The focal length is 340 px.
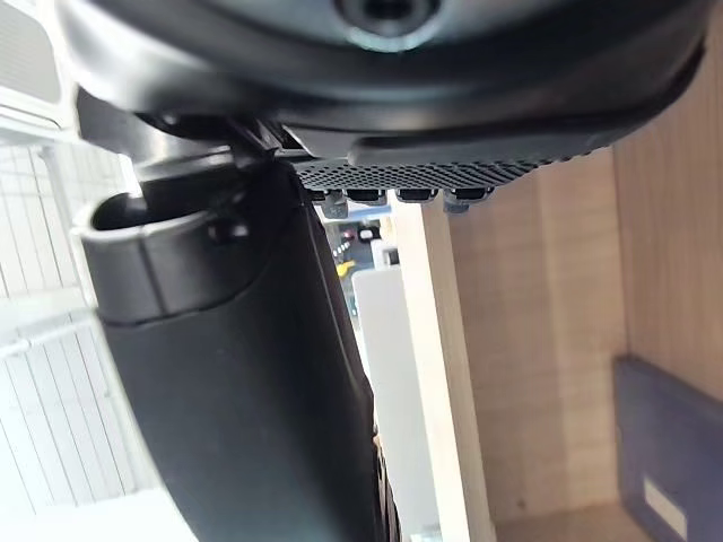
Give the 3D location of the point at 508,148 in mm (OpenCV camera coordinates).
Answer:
(24, -23, 59)

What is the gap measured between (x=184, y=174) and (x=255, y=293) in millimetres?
20

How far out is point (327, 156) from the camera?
0.061 m

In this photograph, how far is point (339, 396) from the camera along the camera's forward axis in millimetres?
69

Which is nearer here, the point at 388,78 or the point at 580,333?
the point at 388,78

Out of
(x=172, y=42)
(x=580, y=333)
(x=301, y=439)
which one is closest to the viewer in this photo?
(x=172, y=42)

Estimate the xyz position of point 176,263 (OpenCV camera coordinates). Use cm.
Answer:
(-2.6, -0.2, 4.6)

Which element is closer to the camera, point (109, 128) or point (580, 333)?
point (109, 128)

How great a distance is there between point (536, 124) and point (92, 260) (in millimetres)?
68

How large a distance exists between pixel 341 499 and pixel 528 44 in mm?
83

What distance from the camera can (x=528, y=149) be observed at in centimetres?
5.9

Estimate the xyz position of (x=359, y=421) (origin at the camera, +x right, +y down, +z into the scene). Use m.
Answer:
(-0.002, 0.032, 0.076)

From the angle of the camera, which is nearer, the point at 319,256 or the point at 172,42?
the point at 172,42

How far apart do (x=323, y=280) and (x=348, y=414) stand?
0.029 m

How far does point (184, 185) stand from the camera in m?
0.049

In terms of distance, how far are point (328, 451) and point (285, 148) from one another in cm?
5.8

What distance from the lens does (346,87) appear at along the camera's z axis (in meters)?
0.043

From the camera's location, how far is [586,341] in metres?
0.433

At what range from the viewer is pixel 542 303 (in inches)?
16.79

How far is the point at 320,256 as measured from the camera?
6.9 cm

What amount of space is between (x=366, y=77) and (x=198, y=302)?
0.038 meters

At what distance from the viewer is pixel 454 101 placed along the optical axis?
1.90 inches

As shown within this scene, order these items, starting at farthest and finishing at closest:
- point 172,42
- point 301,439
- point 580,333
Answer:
point 580,333 → point 301,439 → point 172,42
